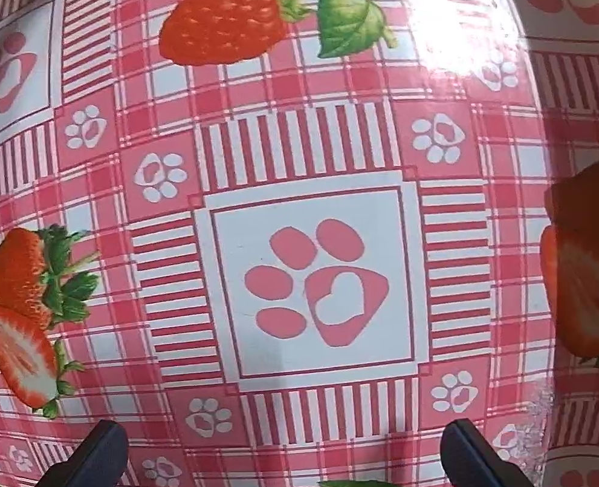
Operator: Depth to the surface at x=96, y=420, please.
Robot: I'd say 19.3cm.
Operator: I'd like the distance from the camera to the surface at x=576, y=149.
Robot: About 16.4cm.
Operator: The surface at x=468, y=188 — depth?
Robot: It's about 17.6cm away.
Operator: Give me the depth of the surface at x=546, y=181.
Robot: Maybe 17.3cm.
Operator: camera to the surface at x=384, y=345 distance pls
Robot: It's about 18.4cm away.
